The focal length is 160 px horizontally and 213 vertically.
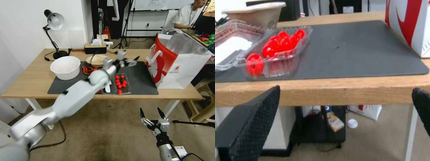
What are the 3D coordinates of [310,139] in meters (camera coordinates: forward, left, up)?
(1.199, 0.086, -0.335)

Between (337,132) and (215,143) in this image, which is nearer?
(215,143)

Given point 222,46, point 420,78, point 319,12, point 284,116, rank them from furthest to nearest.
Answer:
point 319,12 → point 284,116 → point 222,46 → point 420,78

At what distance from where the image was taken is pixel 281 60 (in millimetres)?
254

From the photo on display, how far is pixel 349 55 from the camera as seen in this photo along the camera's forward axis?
12.39 inches

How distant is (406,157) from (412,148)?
0.678 feet

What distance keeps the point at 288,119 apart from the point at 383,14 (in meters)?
0.883

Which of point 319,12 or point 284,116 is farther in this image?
point 319,12

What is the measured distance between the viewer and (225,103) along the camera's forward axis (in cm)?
26.9

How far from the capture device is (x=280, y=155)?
3.926 feet

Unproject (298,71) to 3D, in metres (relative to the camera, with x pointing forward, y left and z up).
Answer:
(0.280, 0.040, 0.011)

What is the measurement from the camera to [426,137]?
1.183 meters

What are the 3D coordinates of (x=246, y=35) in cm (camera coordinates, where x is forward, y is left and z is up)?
(41.3, 19.0, 8.6)

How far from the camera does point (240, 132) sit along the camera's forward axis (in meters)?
0.084

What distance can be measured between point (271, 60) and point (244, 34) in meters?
0.215

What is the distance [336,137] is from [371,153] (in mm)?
265

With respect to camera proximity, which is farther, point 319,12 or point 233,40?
point 319,12

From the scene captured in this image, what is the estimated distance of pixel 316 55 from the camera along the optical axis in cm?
33.8

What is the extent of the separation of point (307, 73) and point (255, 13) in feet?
1.113

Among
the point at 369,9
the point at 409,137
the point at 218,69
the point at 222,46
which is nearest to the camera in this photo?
the point at 218,69

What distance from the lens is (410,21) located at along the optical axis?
0.308m

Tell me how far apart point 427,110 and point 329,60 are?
21.7 cm

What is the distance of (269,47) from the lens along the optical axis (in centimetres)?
32.3
